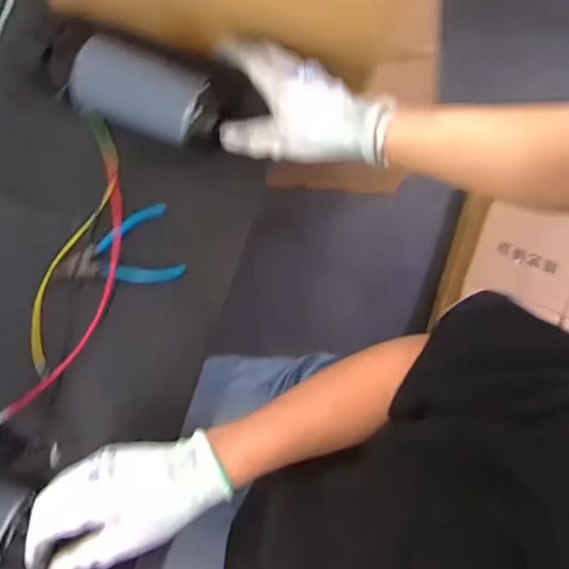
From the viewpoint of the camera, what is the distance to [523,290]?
126.6 centimetres

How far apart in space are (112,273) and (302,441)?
26.5 centimetres

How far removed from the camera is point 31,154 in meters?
0.56

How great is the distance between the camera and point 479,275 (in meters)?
1.26

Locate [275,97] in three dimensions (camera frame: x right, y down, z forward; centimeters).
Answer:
(-0.8, -15.6, 42.6)

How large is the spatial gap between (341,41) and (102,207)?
0.31 metres

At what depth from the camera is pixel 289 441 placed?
1.456 feet

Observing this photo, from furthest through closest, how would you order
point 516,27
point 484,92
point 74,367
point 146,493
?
point 484,92, point 516,27, point 74,367, point 146,493

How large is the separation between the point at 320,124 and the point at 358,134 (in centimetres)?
3.4

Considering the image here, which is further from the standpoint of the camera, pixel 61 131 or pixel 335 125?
pixel 61 131

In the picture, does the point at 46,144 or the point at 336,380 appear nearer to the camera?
the point at 336,380

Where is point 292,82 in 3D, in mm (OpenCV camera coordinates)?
(7, -169, 425)

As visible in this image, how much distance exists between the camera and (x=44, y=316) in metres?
0.54

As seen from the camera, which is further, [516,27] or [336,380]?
[516,27]

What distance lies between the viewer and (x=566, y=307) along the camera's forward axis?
1251mm

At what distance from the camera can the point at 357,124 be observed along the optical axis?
0.41m

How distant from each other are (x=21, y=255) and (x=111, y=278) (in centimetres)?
11.3

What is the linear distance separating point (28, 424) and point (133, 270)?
0.608 ft

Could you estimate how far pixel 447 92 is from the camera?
56.34 inches

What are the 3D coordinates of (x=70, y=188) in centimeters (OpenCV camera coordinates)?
(-24.2, -10.9, 57.5)

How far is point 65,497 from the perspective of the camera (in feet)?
1.30

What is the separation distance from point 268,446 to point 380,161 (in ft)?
0.84

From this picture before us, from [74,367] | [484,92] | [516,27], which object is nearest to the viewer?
[74,367]
